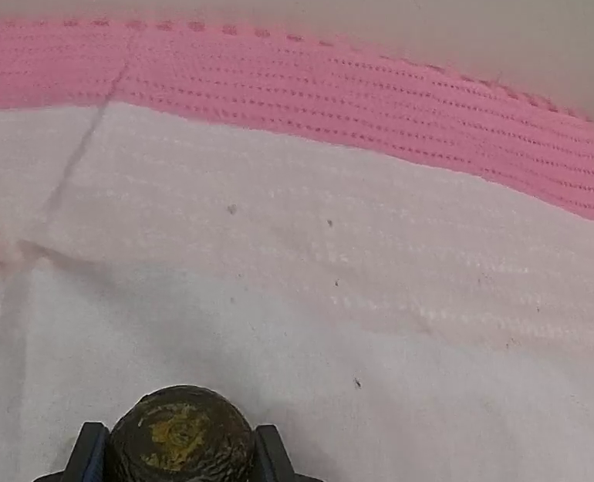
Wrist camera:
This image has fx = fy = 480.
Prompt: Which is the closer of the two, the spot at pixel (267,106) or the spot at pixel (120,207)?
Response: The spot at pixel (120,207).

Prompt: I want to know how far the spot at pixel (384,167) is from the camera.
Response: 26.3 cm.

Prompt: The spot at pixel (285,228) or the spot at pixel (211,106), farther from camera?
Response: The spot at pixel (211,106).

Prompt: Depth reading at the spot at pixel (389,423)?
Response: 14.9 cm.

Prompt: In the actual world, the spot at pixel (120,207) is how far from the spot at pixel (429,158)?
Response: 18.9 cm.

